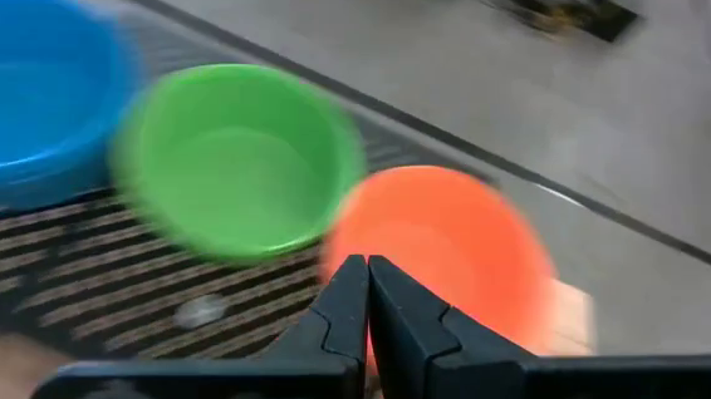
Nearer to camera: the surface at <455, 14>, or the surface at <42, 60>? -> The surface at <42, 60>.
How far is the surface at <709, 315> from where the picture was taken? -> 179 cm.
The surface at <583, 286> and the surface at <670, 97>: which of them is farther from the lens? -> The surface at <670, 97>.
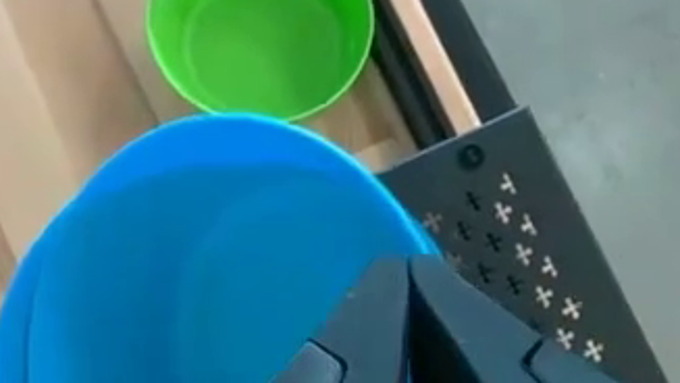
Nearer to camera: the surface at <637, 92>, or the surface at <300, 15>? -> The surface at <300, 15>.
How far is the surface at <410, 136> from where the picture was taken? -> 40 cm.
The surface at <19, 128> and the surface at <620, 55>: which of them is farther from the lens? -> The surface at <620, 55>.
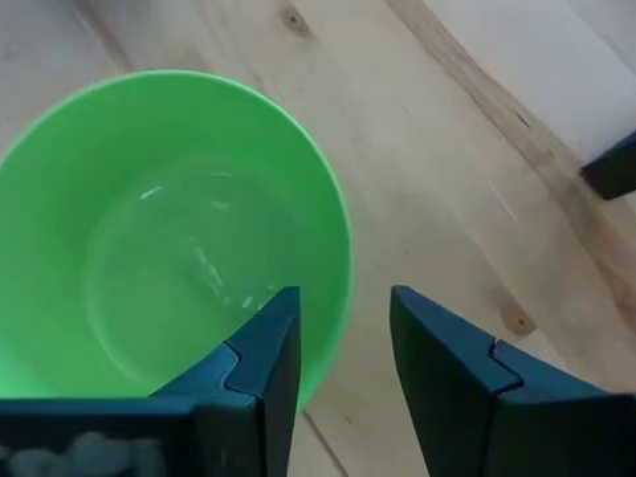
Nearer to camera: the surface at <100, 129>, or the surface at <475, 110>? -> The surface at <100, 129>.
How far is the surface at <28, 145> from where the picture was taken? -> 14 cm.
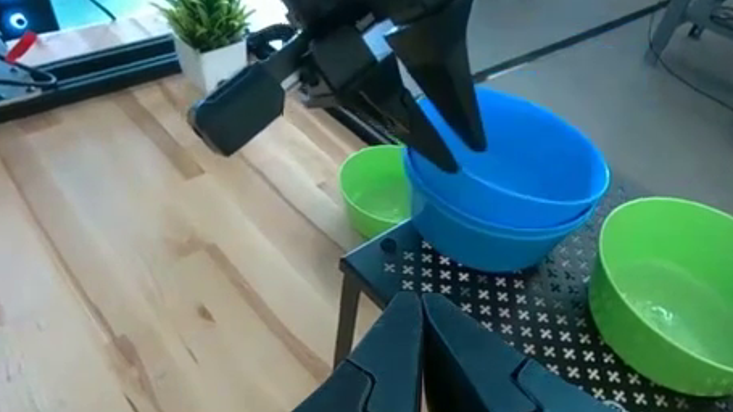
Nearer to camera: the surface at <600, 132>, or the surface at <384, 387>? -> The surface at <384, 387>.
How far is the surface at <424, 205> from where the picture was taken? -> 31 cm.
